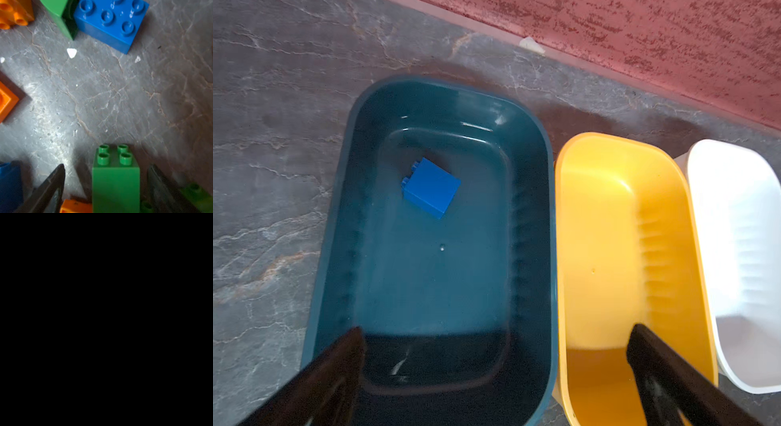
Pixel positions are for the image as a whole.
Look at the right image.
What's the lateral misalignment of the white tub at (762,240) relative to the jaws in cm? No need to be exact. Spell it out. right thirty-five centimetres
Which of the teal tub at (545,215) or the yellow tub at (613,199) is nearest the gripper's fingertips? the teal tub
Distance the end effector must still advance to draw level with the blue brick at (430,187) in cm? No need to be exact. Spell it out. fourteen centimetres
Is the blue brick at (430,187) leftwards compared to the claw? yes
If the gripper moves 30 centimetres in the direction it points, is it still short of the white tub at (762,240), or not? no
